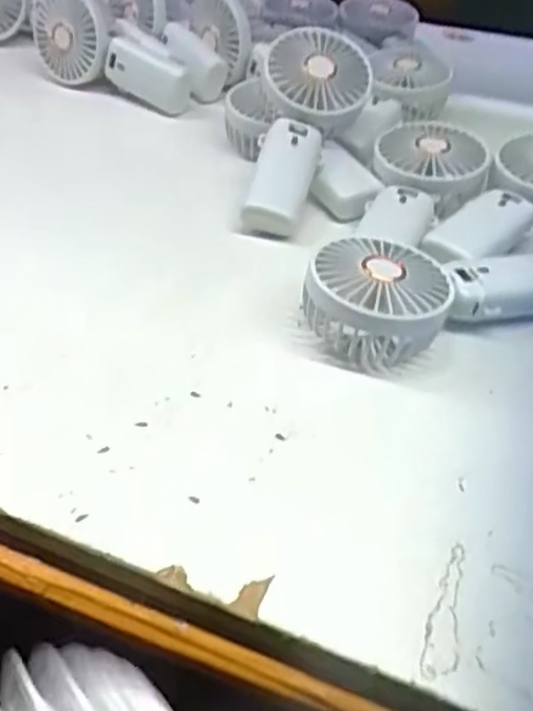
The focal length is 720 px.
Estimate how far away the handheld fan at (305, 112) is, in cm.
58.7
